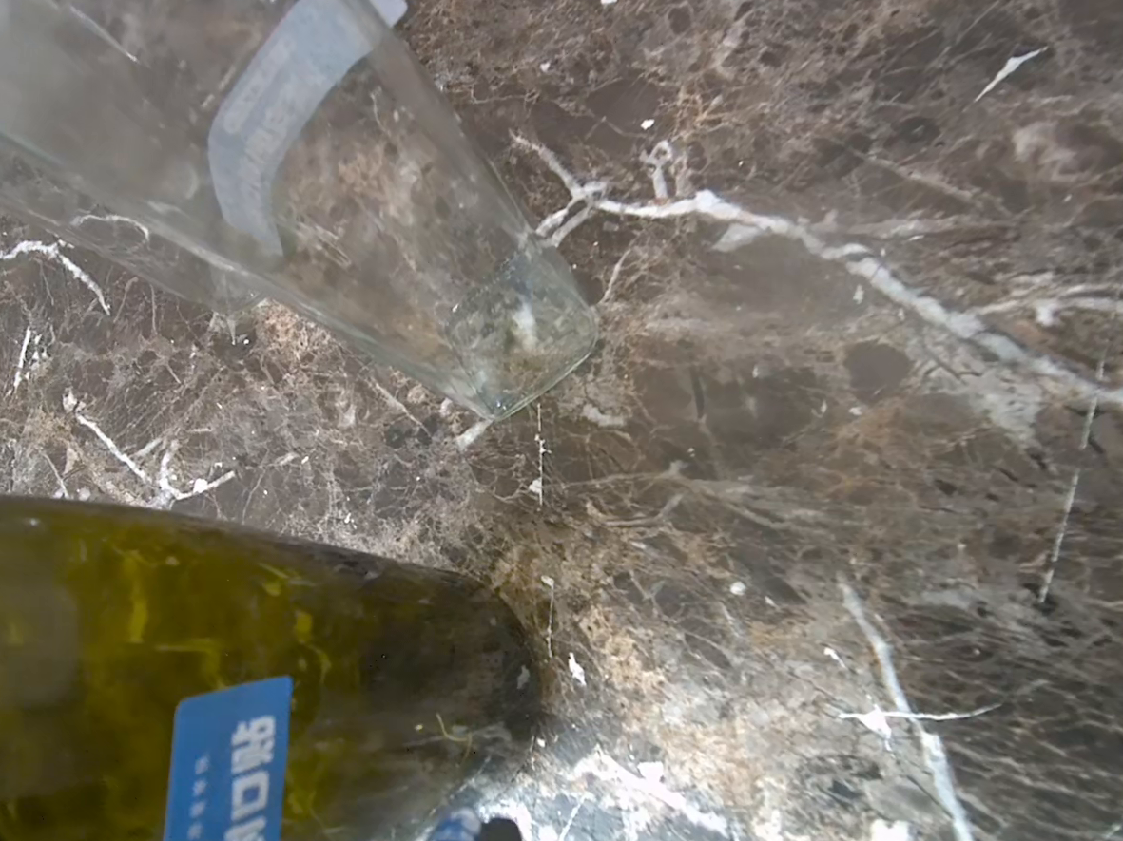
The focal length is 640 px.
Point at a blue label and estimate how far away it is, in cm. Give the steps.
Pixel: (229, 755)
Opposite edges: (165, 828), (281, 817)
Size in pixels = √((281 - 165)² + (828 - 817)²) = 117 px
Physical size ≈ 1.9 cm
Distance from the camera = focal length × physical size / size in pixels = 640 × 1.9 / 117 = 10.4 cm
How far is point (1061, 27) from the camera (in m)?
0.174
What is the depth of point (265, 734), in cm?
10.3
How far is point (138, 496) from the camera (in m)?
0.340
